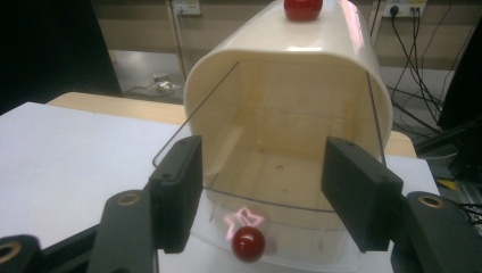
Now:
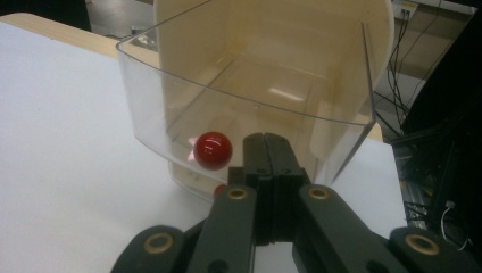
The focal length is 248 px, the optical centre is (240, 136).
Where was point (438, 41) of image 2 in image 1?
[458, 30]
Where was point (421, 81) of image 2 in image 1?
[449, 72]
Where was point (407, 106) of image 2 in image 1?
[440, 99]
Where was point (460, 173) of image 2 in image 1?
out of view
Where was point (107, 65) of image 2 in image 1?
[143, 128]
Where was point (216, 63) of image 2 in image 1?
[239, 120]
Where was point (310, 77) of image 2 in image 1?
[328, 114]
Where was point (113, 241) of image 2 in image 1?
out of view
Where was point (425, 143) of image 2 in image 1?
[470, 137]
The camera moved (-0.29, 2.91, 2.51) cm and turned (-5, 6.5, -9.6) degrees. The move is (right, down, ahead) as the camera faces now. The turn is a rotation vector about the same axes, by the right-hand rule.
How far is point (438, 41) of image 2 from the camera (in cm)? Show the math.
Same point in image 1: (458, 30)
Lens distortion: small
Corrected for the turn = (458, 30) rotated by (5, -6.5, 9.6) degrees = (434, 49)
Disparity in y = 49 - 41 = 8 px, too small to triangulate
Depth ≈ 126.2 cm
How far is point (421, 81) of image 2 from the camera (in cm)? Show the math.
Same point in image 1: (449, 72)
Lens distortion: small
Corrected for the turn = (449, 72) rotated by (5, -6.5, 9.6) degrees = (417, 87)
Disparity in y = 87 - 81 = 6 px, too small to triangulate
Depth ≈ 140.8 cm
